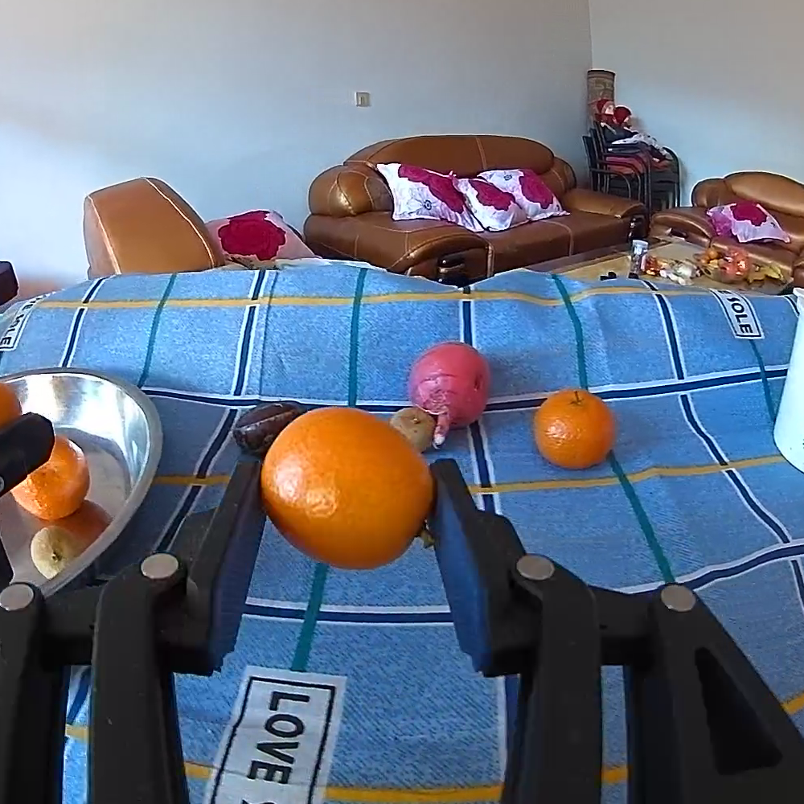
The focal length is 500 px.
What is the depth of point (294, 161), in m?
2.594
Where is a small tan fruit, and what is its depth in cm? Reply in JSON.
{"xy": [53, 547], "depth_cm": 18.4}
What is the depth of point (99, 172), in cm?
209.4
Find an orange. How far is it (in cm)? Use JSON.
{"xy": [347, 489], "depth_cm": 9.9}
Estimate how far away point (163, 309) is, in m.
0.372
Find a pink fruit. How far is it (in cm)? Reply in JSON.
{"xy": [450, 376], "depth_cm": 27.6}
